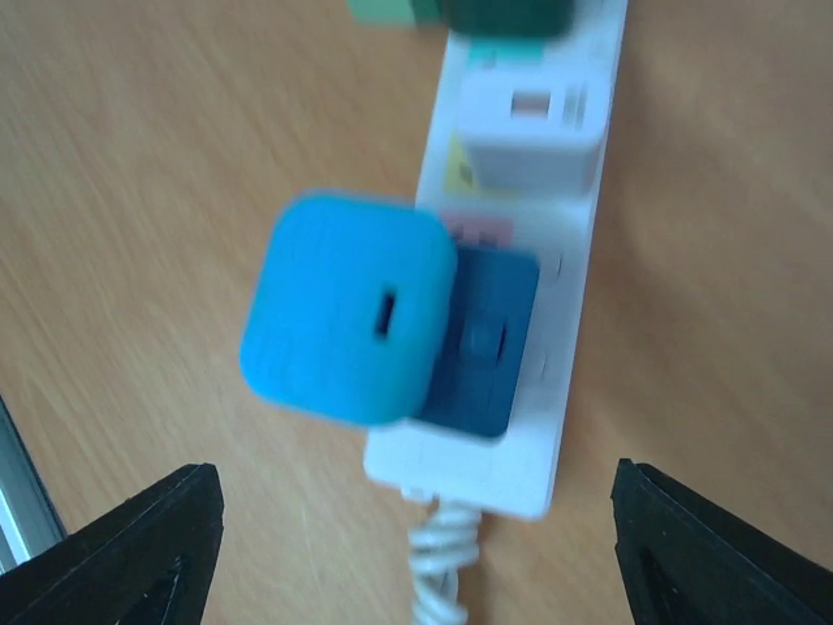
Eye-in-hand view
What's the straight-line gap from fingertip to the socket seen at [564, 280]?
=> 5.4 inches
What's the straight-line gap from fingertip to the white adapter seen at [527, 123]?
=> 5.0 inches
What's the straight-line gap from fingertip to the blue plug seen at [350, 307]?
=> 2.5 inches
